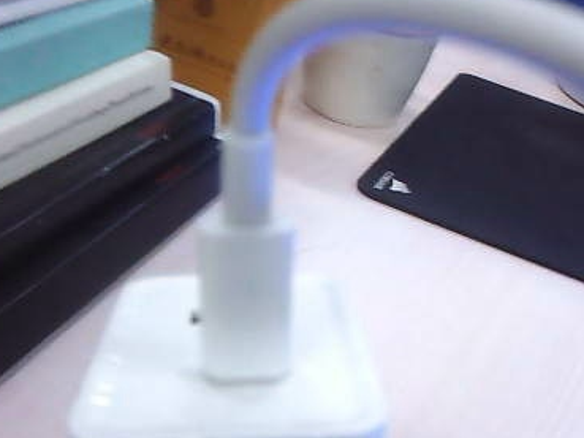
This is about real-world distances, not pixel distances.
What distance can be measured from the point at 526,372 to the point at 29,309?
220 mm

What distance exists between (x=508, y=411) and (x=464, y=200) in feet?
0.620

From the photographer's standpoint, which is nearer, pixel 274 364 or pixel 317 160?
pixel 274 364

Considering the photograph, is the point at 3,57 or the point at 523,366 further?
the point at 523,366

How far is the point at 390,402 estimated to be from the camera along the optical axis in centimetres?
29.5

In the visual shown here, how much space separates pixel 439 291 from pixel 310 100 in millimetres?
223

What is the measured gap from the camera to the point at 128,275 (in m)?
0.335

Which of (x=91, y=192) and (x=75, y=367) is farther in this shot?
(x=91, y=192)

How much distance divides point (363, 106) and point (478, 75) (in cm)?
23.5

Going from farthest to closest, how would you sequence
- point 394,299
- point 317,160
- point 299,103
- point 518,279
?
1. point 299,103
2. point 317,160
3. point 518,279
4. point 394,299

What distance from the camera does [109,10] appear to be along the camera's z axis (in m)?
0.344

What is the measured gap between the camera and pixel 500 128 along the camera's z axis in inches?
23.35

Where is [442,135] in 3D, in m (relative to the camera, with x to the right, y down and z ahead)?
(0.115, -0.064, 0.554)

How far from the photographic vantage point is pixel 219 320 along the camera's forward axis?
0.074 m

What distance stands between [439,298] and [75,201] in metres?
0.186

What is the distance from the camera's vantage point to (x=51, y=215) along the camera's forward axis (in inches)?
11.43

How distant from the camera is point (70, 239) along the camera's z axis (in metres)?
0.300

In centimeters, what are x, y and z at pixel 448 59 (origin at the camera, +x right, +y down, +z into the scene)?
(16.0, -16.3, 74.6)

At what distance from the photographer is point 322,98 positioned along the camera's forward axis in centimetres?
53.8

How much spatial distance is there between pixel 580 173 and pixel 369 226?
0.220 m

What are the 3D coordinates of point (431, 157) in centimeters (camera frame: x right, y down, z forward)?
(9.9, -4.4, 51.4)

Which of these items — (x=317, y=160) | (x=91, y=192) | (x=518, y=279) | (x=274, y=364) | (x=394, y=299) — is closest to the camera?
(x=274, y=364)

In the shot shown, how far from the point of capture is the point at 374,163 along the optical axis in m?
0.486
